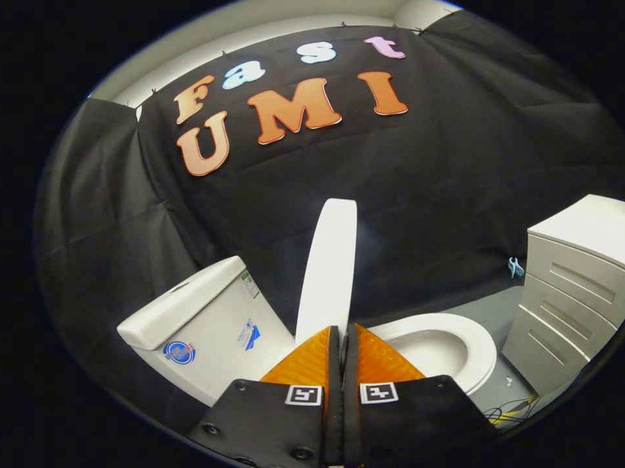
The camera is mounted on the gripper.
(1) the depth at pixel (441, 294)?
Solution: 108.6 cm.
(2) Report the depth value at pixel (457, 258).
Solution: 100.5 cm.
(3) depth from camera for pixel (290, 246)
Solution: 115.1 cm.
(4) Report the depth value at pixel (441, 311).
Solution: 104.2 cm.
